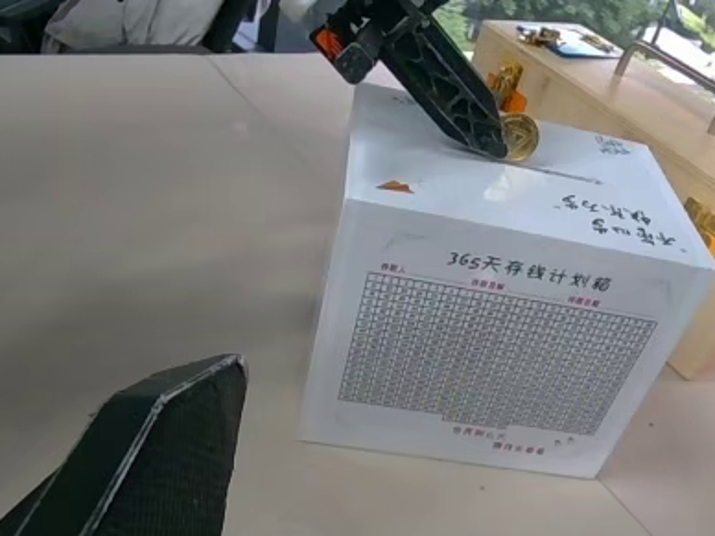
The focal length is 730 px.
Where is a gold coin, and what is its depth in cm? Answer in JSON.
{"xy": [520, 128], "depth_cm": 35.3}
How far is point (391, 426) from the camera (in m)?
0.363
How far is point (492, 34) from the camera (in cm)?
53.3
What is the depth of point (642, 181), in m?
0.362
